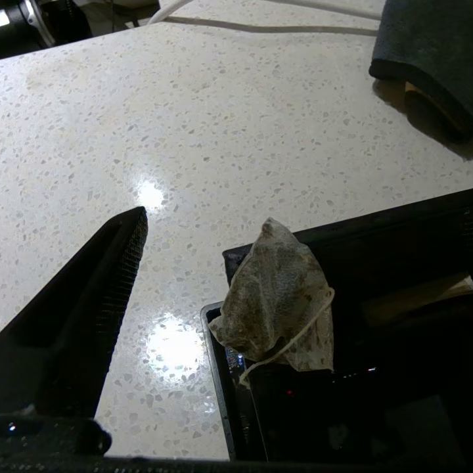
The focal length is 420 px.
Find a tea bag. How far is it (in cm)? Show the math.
Location: (276, 299)
Opposite edges: (221, 309), (330, 288)
Size in the image = √((330 - 221)² + (309 - 288)²) = 111 px
Real size ≈ 3.4 cm
Depth = focal length · real size / size in the image = 420 · 3.4 / 111 = 12.9 cm
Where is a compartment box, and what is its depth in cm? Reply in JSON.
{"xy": [441, 217], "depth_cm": 15.1}
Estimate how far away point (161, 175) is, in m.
0.270
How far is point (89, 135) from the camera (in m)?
0.287
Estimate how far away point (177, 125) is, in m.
0.287
